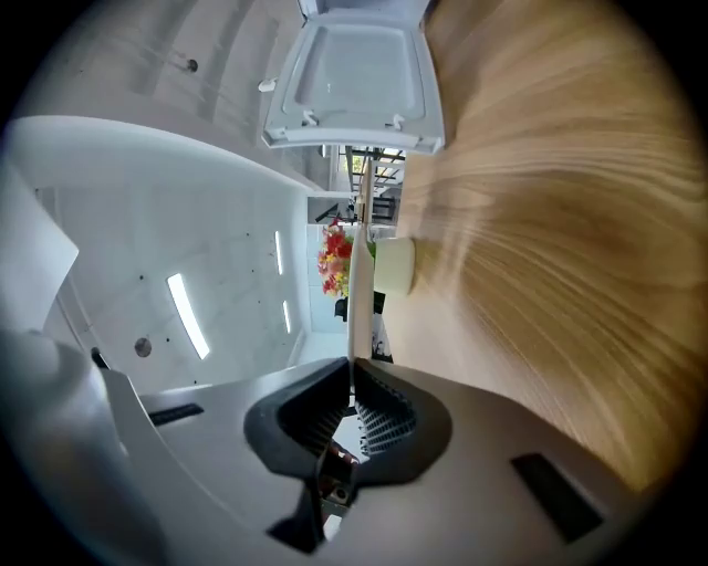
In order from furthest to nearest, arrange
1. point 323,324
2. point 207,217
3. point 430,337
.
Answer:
point 323,324 → point 207,217 → point 430,337

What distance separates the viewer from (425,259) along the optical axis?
0.868 feet

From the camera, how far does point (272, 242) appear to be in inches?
197.08

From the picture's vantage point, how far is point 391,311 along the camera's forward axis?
464 mm

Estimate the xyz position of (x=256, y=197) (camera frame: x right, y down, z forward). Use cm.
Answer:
(-276.4, -232.4, 394.5)

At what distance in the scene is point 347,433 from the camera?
10.979 ft

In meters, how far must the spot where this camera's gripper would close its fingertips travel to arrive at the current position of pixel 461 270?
0.154

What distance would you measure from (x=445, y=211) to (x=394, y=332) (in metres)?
0.312

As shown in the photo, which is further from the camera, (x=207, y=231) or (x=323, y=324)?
(x=323, y=324)

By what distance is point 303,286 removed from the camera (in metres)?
5.596

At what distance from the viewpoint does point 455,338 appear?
168 mm

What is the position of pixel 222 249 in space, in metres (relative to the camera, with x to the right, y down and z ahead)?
(-2.887, -0.690, 3.037)

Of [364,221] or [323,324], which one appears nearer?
[364,221]

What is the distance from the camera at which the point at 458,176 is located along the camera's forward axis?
166mm

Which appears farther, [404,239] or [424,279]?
[404,239]

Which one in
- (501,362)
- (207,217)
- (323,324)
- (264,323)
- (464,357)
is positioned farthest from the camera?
(323,324)

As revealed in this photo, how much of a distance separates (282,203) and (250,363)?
4.989m

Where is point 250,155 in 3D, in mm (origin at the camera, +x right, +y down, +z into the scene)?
(-1259, -1506, 1520)

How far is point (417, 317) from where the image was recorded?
0.280m

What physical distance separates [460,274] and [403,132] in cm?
19.0

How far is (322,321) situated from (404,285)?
5995mm

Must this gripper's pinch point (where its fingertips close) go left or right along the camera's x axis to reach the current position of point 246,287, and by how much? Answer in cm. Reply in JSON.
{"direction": "left", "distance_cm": 293.8}

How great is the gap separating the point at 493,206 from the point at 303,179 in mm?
4535

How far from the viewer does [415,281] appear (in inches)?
11.91

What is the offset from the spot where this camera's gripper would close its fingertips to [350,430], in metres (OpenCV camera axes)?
(-0.139, 3.763, 3.305)

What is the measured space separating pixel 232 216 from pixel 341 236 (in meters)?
4.258

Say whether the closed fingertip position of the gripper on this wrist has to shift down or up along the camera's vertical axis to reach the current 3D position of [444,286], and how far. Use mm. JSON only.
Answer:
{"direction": "up", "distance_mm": 45}
